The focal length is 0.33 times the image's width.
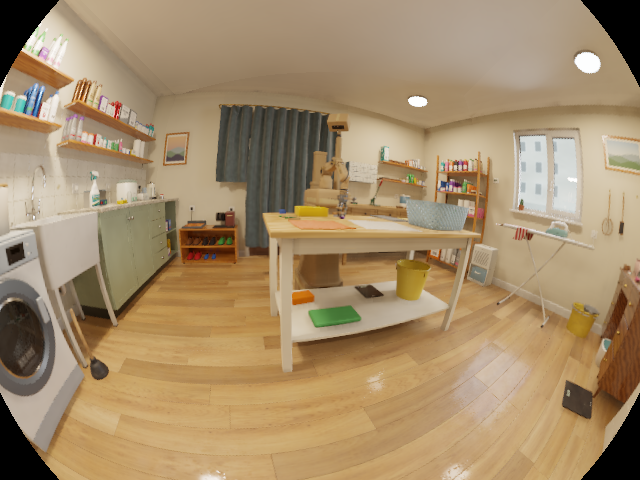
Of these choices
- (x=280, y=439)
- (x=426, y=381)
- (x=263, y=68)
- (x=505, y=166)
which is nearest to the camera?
(x=280, y=439)

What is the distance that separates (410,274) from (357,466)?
49.49 inches

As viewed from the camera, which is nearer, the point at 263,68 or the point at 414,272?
the point at 414,272

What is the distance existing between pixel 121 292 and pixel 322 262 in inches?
67.59

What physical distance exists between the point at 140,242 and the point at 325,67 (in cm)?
272.1

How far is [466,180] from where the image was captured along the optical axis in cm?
252.0

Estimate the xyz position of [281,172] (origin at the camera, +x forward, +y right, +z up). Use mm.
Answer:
(2833, -535, 937)

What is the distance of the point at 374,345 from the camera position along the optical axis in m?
1.295

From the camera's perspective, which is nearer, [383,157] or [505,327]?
[505,327]

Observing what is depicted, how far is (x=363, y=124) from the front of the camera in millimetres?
3144

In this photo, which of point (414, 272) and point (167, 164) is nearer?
point (414, 272)

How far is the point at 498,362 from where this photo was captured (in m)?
0.931

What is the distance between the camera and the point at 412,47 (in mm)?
1292

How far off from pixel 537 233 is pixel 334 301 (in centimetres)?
206.4

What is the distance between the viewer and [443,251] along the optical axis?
295.5 cm

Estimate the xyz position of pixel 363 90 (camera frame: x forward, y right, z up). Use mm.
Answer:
(2414, 603, 2071)

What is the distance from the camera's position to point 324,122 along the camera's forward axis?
9.318ft

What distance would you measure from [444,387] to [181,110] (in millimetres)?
4116

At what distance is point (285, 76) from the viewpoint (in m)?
2.134

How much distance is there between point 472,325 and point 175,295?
8.937ft

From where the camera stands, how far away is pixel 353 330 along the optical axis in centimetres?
113.1

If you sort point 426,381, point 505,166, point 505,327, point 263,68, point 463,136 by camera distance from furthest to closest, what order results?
1. point 463,136
2. point 505,166
3. point 263,68
4. point 505,327
5. point 426,381

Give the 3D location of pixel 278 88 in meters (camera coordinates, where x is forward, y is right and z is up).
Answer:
(2.472, -0.591, 2.157)
